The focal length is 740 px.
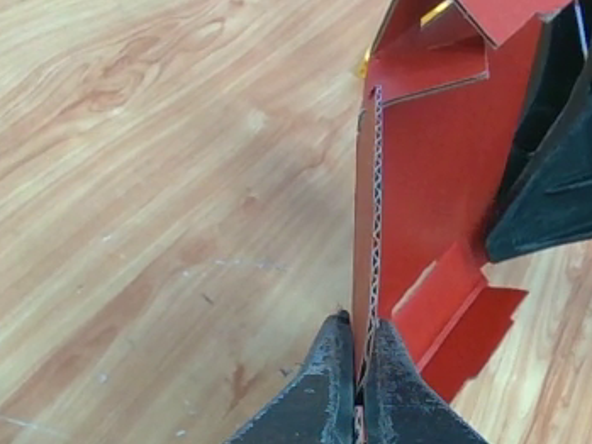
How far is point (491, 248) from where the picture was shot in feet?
0.961

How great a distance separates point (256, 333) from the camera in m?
0.356

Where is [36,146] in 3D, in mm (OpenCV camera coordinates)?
(-129, -38, 383)

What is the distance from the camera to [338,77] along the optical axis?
509 mm

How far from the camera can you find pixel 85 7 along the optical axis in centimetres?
46.3

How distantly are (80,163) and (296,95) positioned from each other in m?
0.154

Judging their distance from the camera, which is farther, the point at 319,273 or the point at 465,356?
the point at 319,273

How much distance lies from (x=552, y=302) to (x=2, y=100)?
1.087 feet

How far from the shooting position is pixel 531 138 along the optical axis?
31.6 centimetres

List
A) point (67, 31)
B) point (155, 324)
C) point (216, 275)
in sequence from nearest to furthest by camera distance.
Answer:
point (155, 324), point (216, 275), point (67, 31)

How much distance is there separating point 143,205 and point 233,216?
4.7cm

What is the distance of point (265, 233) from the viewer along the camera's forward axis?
1.306 feet

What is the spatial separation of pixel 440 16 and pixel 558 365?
0.302m

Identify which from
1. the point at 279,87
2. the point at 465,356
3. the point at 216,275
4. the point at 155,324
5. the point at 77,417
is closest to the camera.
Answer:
the point at 465,356

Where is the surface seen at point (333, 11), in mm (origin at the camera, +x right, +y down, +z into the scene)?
(30, -159, 559)

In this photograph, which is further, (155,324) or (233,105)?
(233,105)

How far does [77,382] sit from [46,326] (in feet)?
0.097

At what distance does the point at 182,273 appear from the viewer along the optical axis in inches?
14.32

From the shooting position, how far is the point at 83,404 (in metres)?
0.307

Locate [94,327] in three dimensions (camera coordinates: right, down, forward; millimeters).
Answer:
(-88, 47, 330)

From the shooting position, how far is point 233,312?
35.9cm

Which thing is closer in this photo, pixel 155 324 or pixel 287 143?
pixel 155 324
